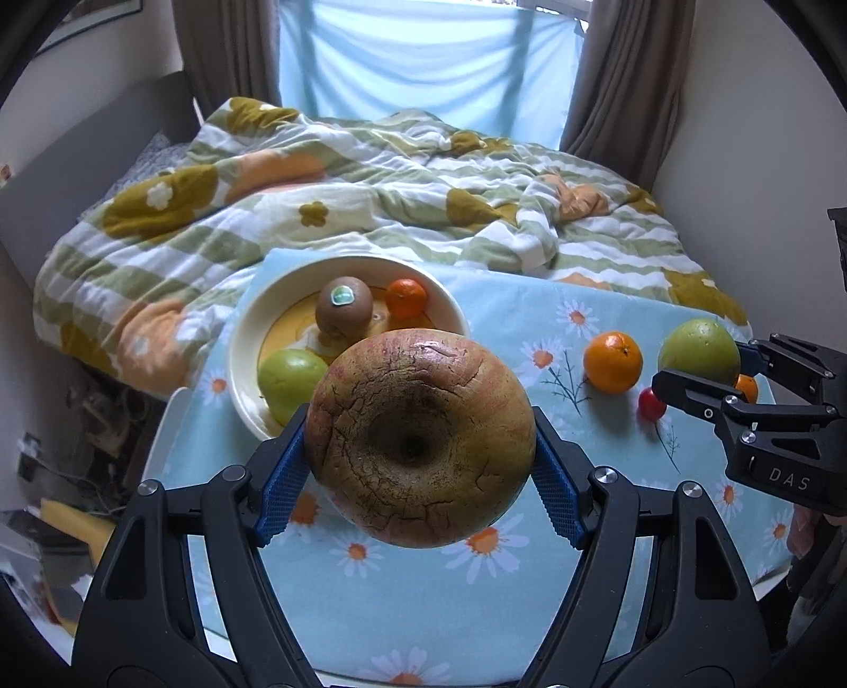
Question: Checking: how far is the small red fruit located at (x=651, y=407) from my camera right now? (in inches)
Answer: Looks like 9.4 inches.

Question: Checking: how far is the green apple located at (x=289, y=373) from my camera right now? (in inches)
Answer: Looks like 7.9 inches.

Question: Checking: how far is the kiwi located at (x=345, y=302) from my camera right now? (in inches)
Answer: Looks like 10.1 inches.

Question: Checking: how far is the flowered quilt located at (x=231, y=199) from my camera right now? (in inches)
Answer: Looks like 26.0 inches.

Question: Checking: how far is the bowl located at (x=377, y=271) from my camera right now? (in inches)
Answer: Looks like 12.0 inches.

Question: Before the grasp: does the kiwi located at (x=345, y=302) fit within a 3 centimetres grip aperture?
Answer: no

